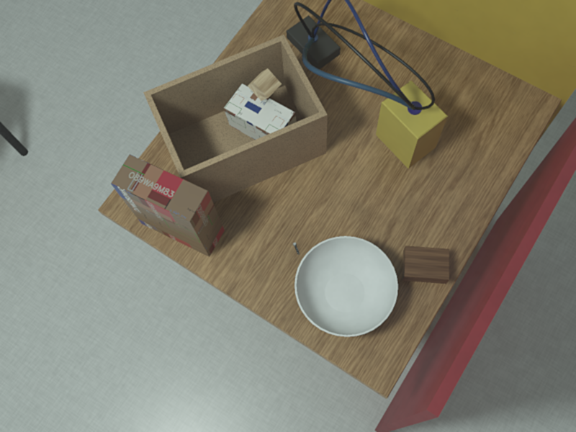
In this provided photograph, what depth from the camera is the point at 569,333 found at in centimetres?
198.5

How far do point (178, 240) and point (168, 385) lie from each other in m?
0.820

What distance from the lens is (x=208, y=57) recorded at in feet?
7.797

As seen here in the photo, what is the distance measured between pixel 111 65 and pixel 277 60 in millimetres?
1224

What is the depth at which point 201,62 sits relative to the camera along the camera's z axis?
2370mm

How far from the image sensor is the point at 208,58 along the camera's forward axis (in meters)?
2.374

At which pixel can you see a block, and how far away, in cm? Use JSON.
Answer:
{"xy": [425, 264], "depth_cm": 126.9}

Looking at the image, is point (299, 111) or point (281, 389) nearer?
point (299, 111)

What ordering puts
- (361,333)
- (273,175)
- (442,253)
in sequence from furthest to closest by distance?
(273,175)
(442,253)
(361,333)

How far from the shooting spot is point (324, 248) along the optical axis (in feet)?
4.185

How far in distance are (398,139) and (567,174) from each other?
33.7 cm

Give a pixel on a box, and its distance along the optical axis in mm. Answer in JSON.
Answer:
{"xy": [169, 204], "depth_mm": 1135}

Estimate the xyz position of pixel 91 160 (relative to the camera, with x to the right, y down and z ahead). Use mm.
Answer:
(-677, -190, 2254)

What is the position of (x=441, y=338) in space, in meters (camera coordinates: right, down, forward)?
(0.357, 0.284, 1.522)

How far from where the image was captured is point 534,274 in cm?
205.2

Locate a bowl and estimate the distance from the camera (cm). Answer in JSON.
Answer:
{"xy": [345, 286], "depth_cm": 129.1}

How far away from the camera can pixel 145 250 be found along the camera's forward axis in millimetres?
2134

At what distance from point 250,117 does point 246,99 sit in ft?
0.138

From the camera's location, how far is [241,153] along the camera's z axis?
4.018 ft

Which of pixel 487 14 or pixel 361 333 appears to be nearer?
pixel 361 333
